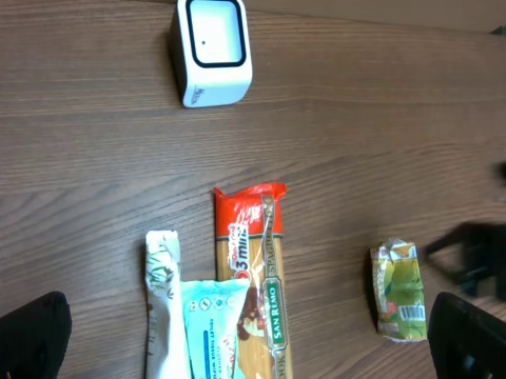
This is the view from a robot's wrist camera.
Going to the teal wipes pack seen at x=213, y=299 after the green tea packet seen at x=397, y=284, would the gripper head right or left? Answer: Left
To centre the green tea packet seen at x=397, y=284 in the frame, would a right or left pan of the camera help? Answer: Right
